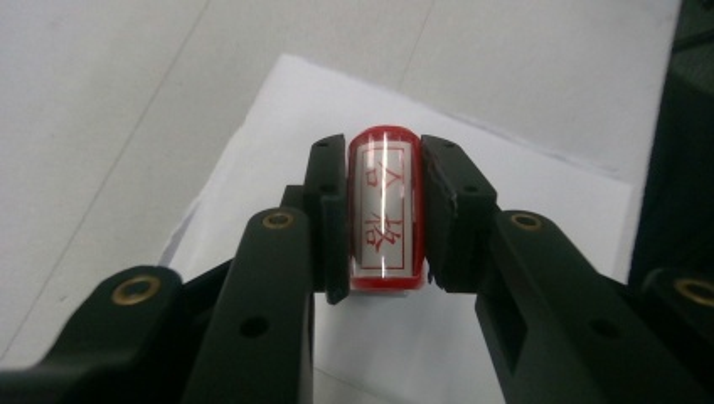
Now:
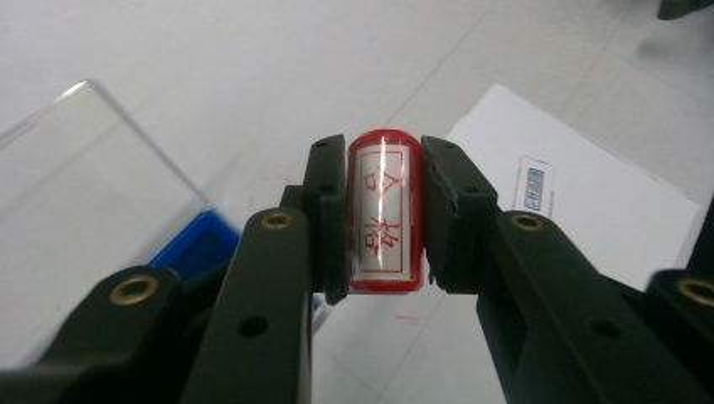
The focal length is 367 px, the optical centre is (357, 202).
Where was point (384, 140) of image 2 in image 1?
moved
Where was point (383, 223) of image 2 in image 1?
moved
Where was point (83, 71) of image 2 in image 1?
out of view
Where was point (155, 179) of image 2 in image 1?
out of view
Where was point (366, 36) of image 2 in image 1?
[42, 20]
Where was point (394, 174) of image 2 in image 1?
moved
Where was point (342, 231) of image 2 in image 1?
on the gripper
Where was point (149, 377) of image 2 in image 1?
on the gripper
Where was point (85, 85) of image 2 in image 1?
out of view
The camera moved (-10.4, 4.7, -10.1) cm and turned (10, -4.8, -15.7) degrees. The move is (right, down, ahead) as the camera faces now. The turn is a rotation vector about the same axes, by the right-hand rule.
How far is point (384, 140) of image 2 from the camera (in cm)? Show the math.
In image 1: it moved, so can't triangulate
Depth by eye ≈ 10.7 cm
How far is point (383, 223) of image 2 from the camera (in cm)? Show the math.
In image 1: it moved, so can't triangulate
Depth by eye ≈ 10.2 cm
